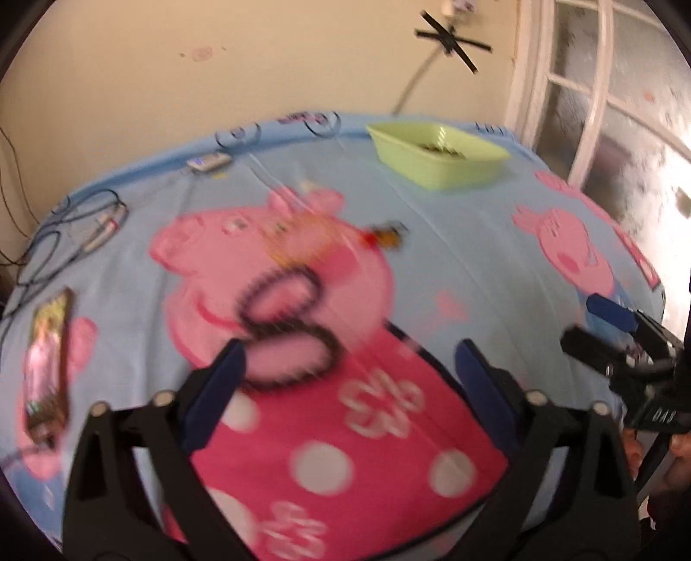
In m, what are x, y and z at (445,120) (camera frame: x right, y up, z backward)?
(0.231, 0.363, -0.528)

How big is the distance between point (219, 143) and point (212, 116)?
6.4 cm

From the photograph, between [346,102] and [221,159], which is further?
[346,102]

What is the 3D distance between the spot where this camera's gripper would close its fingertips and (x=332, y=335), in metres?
0.036

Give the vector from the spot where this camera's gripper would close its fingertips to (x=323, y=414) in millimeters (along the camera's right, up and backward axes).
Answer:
(-14, -42, 0)

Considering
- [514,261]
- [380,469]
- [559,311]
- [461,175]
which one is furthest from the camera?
[461,175]

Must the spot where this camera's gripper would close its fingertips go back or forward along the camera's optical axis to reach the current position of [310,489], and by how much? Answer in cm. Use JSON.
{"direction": "back", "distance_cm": 3.0}

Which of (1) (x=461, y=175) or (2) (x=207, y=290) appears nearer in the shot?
(2) (x=207, y=290)

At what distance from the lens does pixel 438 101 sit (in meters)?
0.497

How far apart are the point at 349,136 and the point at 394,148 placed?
19.0 centimetres

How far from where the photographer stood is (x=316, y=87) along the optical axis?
1.350ft

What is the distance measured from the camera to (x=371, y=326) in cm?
17.1

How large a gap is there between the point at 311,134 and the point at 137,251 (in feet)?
1.153

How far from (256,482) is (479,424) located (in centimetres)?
12.7

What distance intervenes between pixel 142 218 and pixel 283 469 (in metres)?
0.334

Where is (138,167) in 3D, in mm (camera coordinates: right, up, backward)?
(-390, 197, -350)

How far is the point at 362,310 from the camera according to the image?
0.180 metres

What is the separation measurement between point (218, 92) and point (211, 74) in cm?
4.0

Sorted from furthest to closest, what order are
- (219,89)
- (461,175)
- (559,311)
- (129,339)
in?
(219,89) > (461,175) > (559,311) > (129,339)

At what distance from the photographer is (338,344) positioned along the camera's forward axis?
0.527 ft

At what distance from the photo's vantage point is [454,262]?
21.7 cm

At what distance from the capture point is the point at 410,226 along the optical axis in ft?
0.824

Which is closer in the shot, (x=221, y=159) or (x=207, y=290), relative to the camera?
(x=207, y=290)

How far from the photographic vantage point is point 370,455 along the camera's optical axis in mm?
115

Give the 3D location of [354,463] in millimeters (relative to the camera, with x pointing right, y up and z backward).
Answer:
(3, -98, -112)

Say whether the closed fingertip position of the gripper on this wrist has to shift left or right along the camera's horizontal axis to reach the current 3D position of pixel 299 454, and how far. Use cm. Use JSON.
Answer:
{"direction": "left", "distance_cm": 2.5}

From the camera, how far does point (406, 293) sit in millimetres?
192
